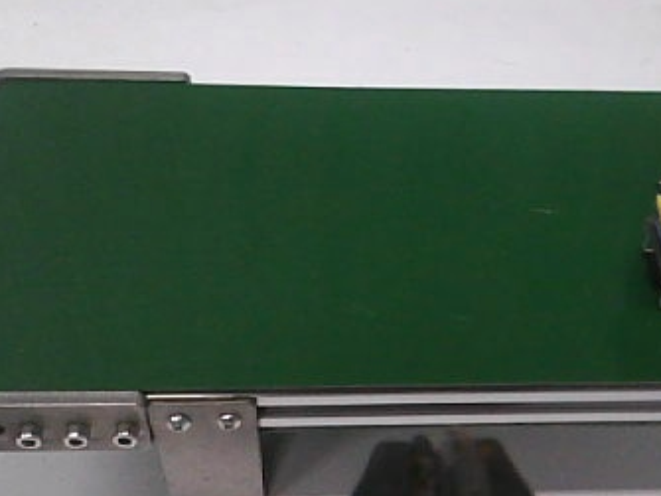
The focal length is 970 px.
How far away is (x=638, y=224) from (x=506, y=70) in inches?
7.70

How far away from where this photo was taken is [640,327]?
322 mm

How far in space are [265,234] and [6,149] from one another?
0.106 m

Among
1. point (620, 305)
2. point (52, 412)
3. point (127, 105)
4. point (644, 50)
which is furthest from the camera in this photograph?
point (644, 50)

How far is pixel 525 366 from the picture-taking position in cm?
31.2

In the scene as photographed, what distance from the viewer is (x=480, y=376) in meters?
0.310

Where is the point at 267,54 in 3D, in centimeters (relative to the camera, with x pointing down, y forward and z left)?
(-10.4, 53.3, 3.3)

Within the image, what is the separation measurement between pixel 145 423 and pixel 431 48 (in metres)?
0.304

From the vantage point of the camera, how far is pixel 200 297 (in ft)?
1.094

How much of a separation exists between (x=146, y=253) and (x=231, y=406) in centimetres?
6.9

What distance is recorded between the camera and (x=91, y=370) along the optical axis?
1.028 feet

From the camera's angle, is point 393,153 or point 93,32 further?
point 93,32

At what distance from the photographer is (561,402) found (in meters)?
0.310

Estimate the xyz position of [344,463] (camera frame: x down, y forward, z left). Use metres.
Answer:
(0.083, 0.370, -0.005)

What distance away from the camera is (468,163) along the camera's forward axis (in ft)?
1.238

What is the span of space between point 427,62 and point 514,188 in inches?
7.19

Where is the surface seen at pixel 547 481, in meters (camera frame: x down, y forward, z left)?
(0.090, 0.363, -0.083)

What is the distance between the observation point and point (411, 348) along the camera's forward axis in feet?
1.043

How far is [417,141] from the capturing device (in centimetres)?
38.5

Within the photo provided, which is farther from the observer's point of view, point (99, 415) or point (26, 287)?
point (26, 287)

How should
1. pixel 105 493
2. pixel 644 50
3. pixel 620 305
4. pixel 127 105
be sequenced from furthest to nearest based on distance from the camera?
pixel 644 50 → pixel 127 105 → pixel 105 493 → pixel 620 305

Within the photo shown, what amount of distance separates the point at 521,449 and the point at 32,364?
18.2 centimetres

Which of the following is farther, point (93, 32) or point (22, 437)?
point (93, 32)
